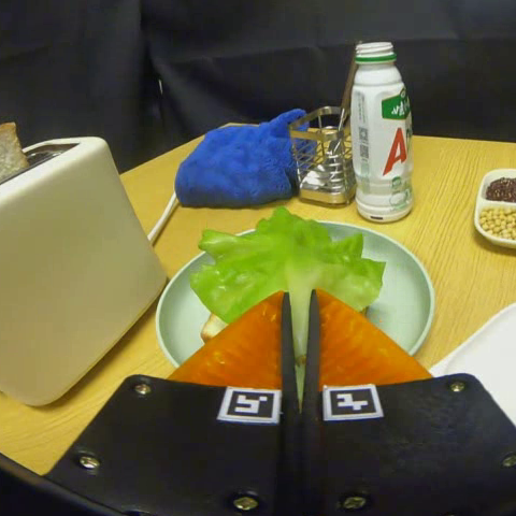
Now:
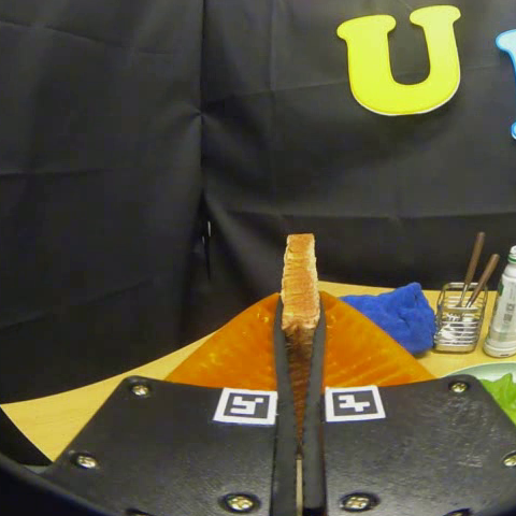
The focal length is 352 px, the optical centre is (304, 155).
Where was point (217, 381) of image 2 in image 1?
on the gripper
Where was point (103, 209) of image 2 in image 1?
[46, 84]
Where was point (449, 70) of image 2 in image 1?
out of view
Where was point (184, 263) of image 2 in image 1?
[134, 128]
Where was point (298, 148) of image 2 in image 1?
out of view
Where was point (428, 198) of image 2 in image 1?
[347, 29]
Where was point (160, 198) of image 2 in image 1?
[102, 67]
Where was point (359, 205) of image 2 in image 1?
[279, 44]
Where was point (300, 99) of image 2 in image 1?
out of view
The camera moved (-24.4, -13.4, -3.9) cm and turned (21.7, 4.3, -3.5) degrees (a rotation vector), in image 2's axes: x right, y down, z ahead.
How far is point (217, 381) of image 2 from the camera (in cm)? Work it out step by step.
In image 1: it moves with the camera, so can't triangulate
Estimated depth: about 7.6 cm
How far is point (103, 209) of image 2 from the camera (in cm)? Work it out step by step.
In image 1: (46, 84)
Lens distortion: too large to triangulate
Estimated depth: about 75.9 cm
